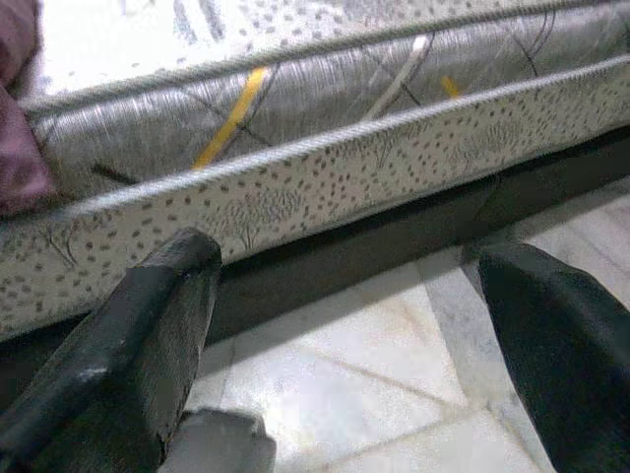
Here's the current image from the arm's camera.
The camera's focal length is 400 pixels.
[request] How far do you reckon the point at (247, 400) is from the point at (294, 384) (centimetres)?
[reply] 7.0 cm
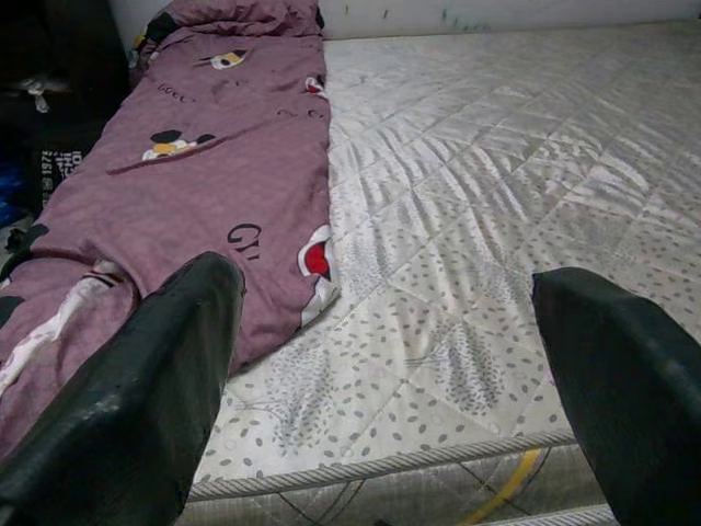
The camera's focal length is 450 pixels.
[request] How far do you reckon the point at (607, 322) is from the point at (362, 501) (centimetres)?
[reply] 32.7 cm
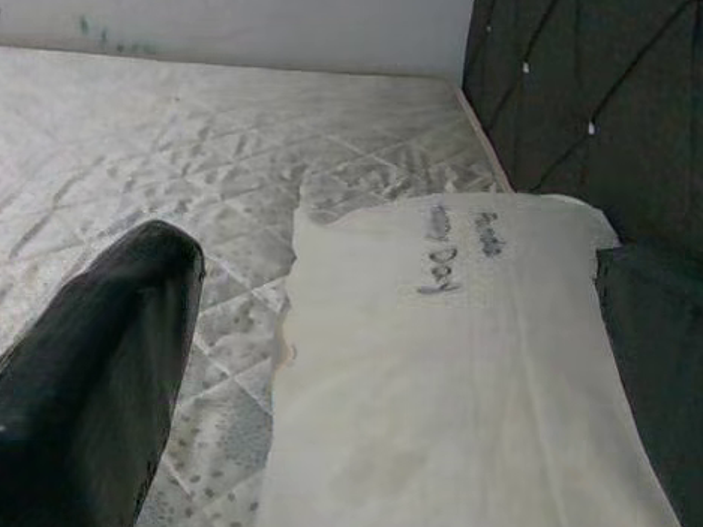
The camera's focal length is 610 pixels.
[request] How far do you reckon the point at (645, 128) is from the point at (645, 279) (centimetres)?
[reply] 55.3 cm
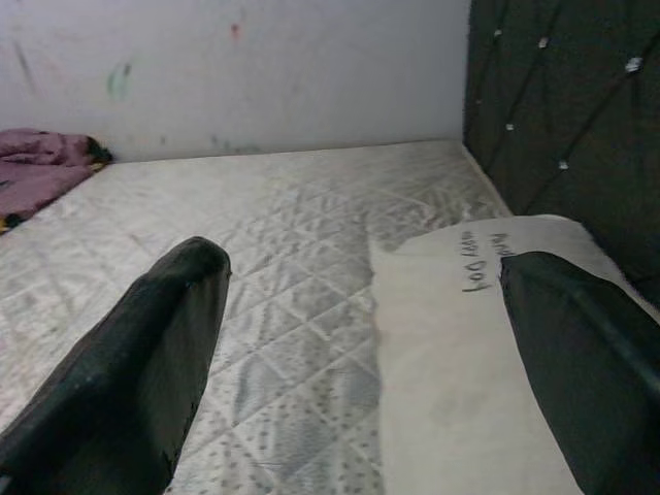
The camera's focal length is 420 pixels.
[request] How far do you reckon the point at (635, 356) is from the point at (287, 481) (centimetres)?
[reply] 50.2 cm
